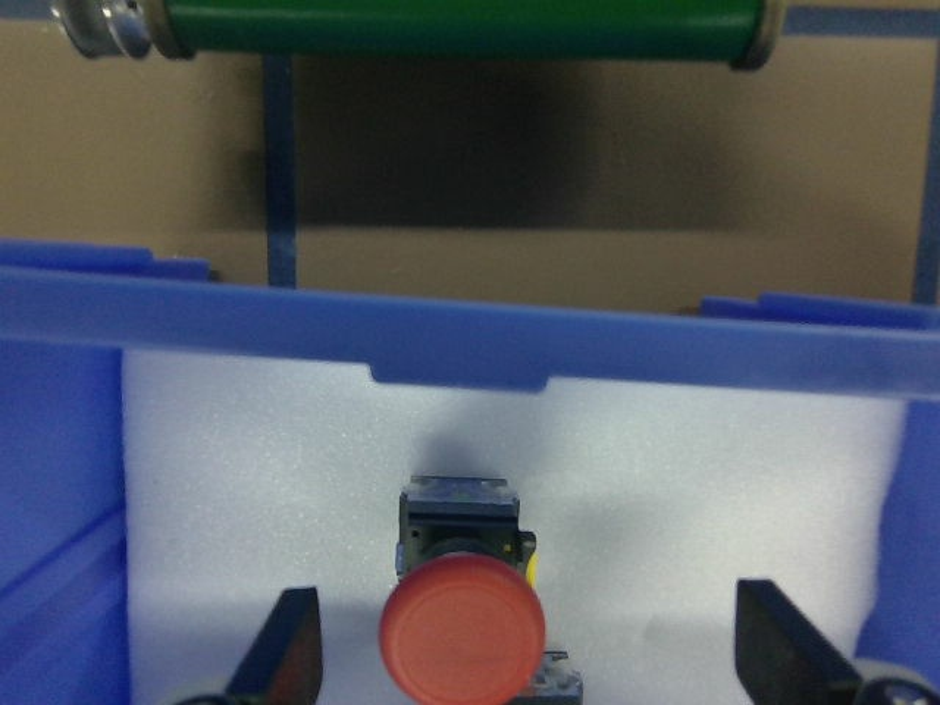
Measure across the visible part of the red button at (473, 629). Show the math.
Physical span: about 4.1 cm
Edge pixels: (381, 629), (544, 629)
Span in the image = 544 - 381 = 163 px
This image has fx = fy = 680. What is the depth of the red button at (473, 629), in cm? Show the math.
Depth = focal length * physical span / span in the image = 680 * 4.1 / 163 = 17.1 cm
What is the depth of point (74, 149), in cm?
23.7
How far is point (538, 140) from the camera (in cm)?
23.9
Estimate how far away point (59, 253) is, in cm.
16.8
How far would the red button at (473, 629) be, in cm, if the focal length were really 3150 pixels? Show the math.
Depth = focal length * physical span / span in the image = 3150 * 4.1 / 163 = 79.2 cm
